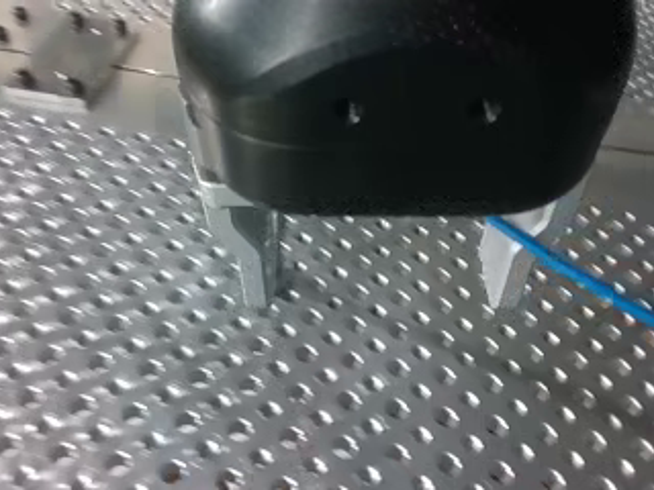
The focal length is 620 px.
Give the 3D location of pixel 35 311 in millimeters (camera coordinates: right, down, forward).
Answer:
(-124, 28, 266)

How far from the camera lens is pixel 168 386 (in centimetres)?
24.7

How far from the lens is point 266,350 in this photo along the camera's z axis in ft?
0.868

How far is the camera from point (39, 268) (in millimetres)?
282

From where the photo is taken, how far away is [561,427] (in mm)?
252

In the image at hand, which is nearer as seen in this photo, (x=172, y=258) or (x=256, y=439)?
(x=256, y=439)

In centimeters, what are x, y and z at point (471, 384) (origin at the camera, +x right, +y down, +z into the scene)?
(6.1, 6.0, 26.2)

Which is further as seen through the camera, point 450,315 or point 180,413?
point 450,315

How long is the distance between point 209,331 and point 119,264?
58 mm

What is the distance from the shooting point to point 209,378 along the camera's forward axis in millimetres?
251

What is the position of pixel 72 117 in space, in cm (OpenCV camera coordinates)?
(-14.7, -7.4, 36.4)

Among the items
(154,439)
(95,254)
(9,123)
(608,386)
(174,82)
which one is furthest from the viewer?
(174,82)

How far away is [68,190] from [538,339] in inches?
9.53

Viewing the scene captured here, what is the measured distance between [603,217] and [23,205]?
30.9 cm

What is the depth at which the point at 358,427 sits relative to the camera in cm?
24.2

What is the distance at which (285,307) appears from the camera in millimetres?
281

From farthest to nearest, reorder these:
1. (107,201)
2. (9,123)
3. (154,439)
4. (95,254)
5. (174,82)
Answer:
(174,82) > (9,123) > (107,201) > (95,254) > (154,439)

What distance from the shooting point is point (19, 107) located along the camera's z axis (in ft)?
1.199

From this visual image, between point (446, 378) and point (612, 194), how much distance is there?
0.594 ft

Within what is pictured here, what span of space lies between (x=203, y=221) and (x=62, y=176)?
79 millimetres

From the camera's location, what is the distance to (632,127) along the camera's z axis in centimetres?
42.7

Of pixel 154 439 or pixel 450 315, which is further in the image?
pixel 450 315
